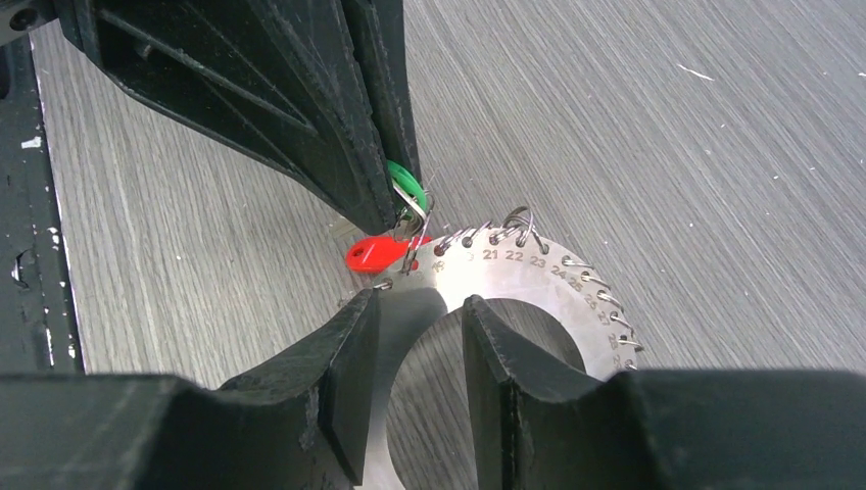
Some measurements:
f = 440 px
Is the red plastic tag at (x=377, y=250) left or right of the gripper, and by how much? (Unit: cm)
left 1.9 centimetres
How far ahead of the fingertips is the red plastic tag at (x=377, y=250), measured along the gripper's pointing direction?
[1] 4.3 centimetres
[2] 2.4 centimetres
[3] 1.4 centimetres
1
